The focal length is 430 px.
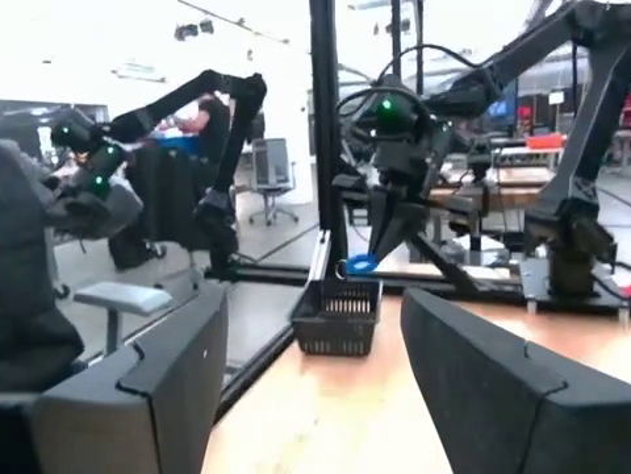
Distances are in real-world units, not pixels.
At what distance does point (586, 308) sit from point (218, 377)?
2.145 feet

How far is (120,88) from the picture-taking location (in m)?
4.261

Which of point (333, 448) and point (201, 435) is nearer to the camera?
point (201, 435)

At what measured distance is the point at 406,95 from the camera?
0.521 m

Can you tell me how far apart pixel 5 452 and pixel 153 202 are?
3.164 m

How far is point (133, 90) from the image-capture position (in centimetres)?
434.4

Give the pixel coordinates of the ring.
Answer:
[358, 266]

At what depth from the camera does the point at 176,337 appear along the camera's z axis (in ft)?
0.245

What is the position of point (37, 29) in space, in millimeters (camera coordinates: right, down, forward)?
(-2561, -1910, 3707)

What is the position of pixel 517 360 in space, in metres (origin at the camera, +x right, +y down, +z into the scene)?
(0.032, 0.020, 0.072)

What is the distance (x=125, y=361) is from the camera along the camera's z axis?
0.065 m

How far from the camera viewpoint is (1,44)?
3538 millimetres

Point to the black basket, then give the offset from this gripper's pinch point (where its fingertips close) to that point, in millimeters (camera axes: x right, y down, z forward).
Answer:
(342, 323), offset (29, 84, 404)

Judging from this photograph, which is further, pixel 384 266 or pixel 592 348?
pixel 384 266

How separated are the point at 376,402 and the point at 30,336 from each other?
582 millimetres

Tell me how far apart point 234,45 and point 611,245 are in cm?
496.0

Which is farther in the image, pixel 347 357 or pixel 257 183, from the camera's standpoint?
pixel 257 183

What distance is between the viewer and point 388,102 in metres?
0.518

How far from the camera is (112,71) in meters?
4.193
